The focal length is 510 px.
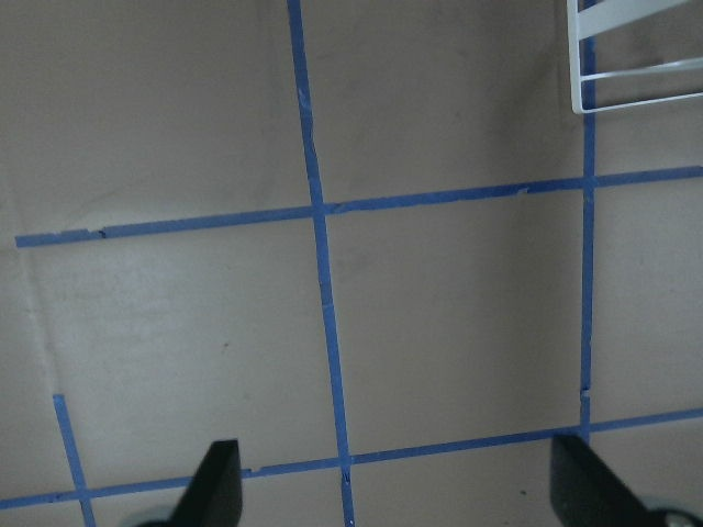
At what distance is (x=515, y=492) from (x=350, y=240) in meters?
0.308

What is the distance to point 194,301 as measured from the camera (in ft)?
1.459

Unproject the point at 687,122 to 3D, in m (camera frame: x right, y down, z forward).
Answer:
(0.291, -0.123, 0.443)

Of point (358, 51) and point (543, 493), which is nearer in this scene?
point (358, 51)

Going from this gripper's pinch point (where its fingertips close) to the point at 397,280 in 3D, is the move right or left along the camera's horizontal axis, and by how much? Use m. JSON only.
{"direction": "right", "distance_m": 0.027}

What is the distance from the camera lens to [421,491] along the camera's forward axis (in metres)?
0.505

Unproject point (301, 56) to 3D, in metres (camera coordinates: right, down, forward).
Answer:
(-0.042, -0.165, 0.407)

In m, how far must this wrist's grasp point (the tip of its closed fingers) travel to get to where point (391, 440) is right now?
0.349

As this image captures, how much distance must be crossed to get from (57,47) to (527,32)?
37.2 centimetres

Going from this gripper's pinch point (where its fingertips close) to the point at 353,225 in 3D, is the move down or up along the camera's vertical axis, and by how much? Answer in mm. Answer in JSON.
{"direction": "up", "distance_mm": 90}

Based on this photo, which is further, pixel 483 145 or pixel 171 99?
pixel 483 145

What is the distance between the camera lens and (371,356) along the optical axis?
46.9 cm

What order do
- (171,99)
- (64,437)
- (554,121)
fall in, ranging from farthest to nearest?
(64,437)
(554,121)
(171,99)

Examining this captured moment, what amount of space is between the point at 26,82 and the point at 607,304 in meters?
0.529

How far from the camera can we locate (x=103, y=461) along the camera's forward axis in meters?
0.471

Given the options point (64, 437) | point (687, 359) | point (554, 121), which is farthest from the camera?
point (687, 359)

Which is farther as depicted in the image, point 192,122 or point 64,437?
point 64,437

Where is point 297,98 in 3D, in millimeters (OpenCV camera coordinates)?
(-46, -134, 414)

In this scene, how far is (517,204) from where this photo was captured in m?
0.448

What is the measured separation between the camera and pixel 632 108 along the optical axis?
437mm

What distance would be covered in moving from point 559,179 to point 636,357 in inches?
7.62

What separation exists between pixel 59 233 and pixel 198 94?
163 millimetres

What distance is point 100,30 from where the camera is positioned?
391mm

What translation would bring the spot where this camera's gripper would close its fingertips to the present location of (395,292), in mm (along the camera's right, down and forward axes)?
(26, -32, 297)

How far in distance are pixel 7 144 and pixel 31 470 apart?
293 mm

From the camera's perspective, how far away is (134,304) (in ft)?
1.447

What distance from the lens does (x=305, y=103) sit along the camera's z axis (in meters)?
0.416
